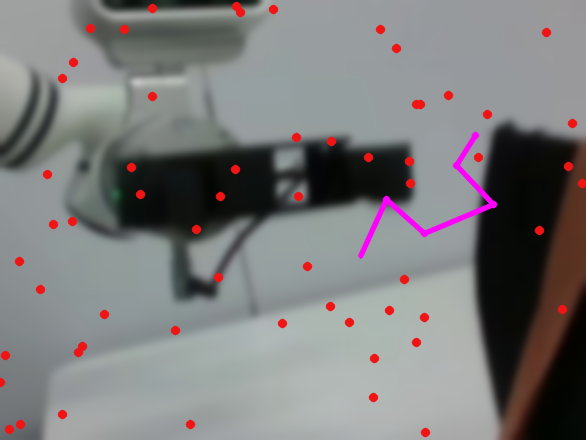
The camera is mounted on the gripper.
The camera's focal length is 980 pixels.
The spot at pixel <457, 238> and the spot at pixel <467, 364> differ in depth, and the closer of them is the spot at pixel <467, 364>.
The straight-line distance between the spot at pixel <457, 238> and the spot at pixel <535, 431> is sixty-three centimetres.
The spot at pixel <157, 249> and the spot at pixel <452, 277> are twenty-seven centimetres apart.
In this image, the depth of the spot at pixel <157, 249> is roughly eighty-eight centimetres.
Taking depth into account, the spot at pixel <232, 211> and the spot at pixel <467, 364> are thirty centimetres apart.
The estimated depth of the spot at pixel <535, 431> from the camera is thirty-one centimetres.
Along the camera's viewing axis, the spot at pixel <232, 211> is forty-three centimetres out.
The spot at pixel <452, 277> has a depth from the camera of ninety centimetres.
